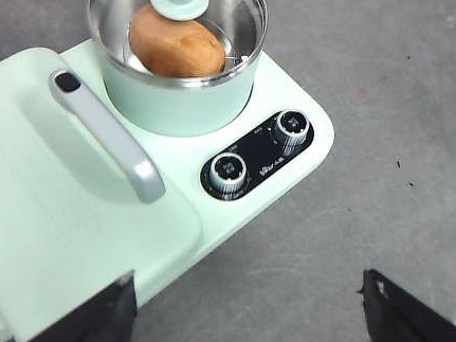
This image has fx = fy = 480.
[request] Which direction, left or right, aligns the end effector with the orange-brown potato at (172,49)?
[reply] Compared with the jaws, the orange-brown potato at (172,49) is off to the left.
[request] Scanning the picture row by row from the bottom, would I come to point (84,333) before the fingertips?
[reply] Yes.
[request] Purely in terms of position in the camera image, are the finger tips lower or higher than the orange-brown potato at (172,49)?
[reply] In the camera image, the finger tips appear lower than the orange-brown potato at (172,49).
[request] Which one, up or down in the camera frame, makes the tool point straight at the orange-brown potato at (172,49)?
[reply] In this camera frame, the fingers aim at the orange-brown potato at (172,49) once they move up.
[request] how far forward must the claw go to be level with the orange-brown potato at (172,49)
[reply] The approach depth from the fingertips to the orange-brown potato at (172,49) is about 327 millimetres.
